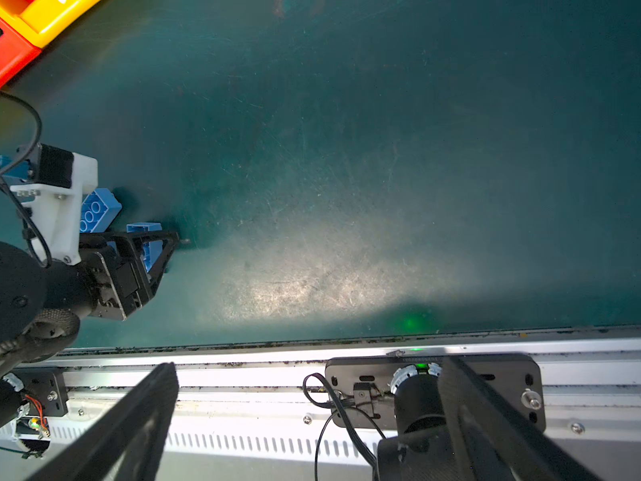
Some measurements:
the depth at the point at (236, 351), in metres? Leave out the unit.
0.324
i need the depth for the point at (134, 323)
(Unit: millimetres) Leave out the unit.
345
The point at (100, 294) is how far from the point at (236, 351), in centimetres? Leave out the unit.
15.7
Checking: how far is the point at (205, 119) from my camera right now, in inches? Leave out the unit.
11.1
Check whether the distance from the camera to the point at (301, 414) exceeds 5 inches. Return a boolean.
true
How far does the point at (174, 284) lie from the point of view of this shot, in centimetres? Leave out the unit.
32.3
